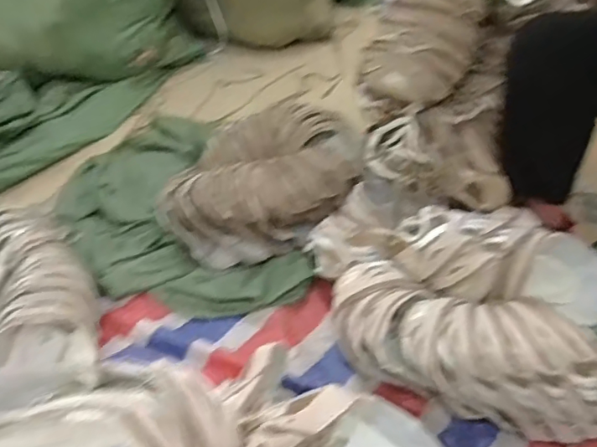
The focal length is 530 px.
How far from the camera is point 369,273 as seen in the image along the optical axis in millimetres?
909

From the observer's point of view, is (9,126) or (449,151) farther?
(9,126)

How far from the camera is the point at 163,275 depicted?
1084 millimetres

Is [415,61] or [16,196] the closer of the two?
[415,61]

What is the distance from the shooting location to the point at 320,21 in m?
1.698

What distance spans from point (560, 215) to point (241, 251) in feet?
2.056

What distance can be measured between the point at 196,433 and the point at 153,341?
659 millimetres

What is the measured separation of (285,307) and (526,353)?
0.427 m

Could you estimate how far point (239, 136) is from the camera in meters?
1.213

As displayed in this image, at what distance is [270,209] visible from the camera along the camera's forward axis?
1.037m

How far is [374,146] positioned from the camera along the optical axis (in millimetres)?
940

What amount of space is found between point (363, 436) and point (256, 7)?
4.555ft

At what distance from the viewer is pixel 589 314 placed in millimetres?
991

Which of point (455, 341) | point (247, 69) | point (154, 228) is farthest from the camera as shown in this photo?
point (247, 69)

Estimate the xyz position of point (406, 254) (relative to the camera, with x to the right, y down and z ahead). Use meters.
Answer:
(0.182, 0.052, 0.900)

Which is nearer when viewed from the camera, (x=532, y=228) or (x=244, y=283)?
(x=532, y=228)

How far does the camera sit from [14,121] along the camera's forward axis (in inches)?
59.88

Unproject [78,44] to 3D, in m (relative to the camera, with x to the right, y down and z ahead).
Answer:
(-0.642, -0.522, 1.507)

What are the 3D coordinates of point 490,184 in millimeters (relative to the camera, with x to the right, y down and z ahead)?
(331, -67, 923)

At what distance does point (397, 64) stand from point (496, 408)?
21.95 inches

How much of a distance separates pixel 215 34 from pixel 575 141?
1262 mm

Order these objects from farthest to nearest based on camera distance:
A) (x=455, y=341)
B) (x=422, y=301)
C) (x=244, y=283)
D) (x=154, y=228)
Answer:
1. (x=154, y=228)
2. (x=244, y=283)
3. (x=422, y=301)
4. (x=455, y=341)

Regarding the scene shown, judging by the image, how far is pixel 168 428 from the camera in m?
0.373
